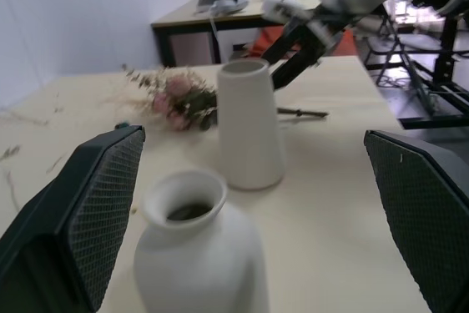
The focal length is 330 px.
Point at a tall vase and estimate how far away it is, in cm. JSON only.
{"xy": [252, 149], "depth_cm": 36.2}
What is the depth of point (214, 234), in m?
0.180
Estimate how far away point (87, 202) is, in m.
0.065
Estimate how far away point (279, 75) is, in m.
0.470
